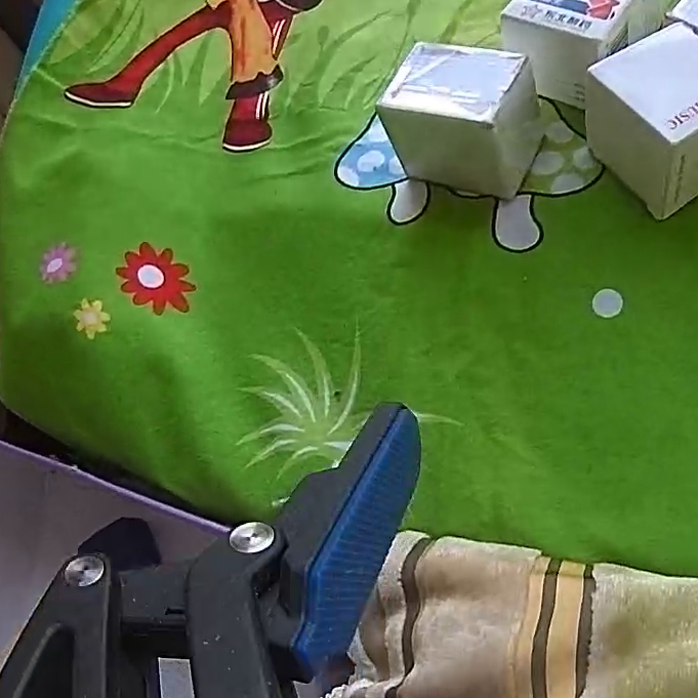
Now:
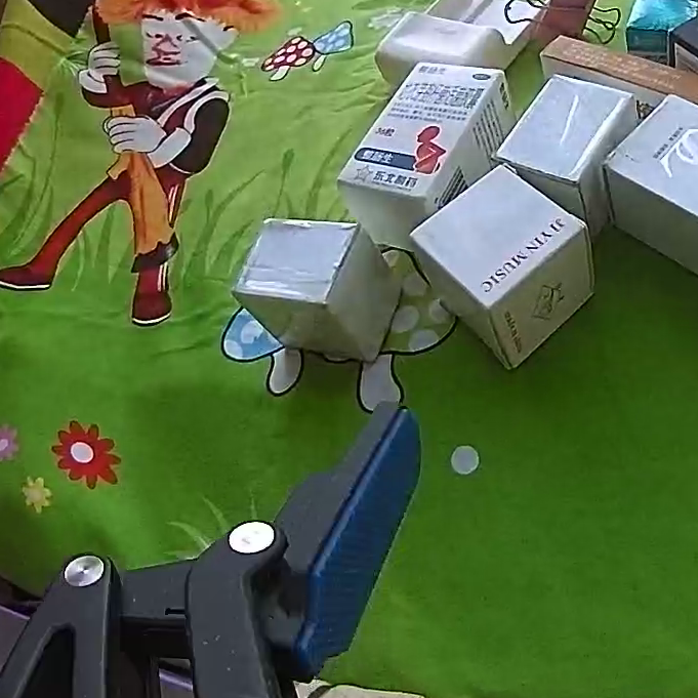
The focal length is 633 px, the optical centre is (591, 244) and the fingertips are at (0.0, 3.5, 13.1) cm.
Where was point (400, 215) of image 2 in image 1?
[563, 57]
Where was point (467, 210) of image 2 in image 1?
[652, 54]
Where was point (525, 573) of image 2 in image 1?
[661, 423]
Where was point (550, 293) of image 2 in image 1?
out of view
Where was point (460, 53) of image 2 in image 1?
out of view
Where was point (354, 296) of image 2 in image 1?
[511, 126]
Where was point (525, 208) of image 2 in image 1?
out of view
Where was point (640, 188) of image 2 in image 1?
out of view
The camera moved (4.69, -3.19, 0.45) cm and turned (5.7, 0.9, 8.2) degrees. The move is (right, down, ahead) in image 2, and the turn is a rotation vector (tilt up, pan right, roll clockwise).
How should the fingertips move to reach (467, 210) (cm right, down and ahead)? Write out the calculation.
In image 1: (652, 54)
Lens distortion: small
Without the rotation = (652, 54) rotated by (-5.7, -0.9, -8.2) degrees = (618, 115)
Shift in x = 618 − 467 = 151 px
Pixels from centre = 618 − 591 = 27 px
Depth = (focal length × move right − pixels from centre × move ahead) / shift = (633 × 4.69 − 27 × 0.45) / 151 = (2968.77 − 12.15) / 151 = 2956.62 / 151 = 19.6 cm
Right of the camera = (x − centre x) × depth / focal length = (467 − 591) × 19.6 / 633 = -3.8 cm
Down from the camera = (y − centre y) × depth / focal length = (210 − 244) × 19.6 / 633 = -1.1 cm
Offset = (right, down, depth) − fingertips = (-3.8, -1.1, 19.6) − (0.0, 3.5, 13.1) = (-3.8, -4.6, 6.5) cm
Between the fingers? no
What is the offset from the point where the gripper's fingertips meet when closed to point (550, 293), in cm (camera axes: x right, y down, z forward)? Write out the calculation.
In image 1: out of view, so can't triangulate
Depth by eye ≈ 19.8 cm
Right of the camera = (x − centre x) × depth / focal length = (550 − 591) × 19.8 / 633 = -1.3 cm
Down from the camera = (y − centre y) × depth / focal length = (293 − 244) × 19.8 / 633 = 1.5 cm
Offset = (right, down, depth) − fingertips = (-1.3, 1.5, 19.8) − (0.0, 3.5, 13.1) = (-1.3, -2.0, 6.7) cm
Between the fingers? no
